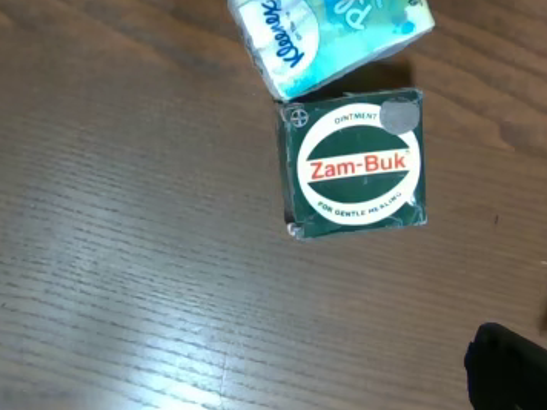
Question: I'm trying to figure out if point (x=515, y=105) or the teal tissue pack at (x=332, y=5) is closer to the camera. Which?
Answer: teal tissue pack at (x=332, y=5)

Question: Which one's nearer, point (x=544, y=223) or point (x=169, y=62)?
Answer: point (x=169, y=62)

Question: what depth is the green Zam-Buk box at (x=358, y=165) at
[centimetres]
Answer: 22.8

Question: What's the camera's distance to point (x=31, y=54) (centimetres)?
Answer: 21.8

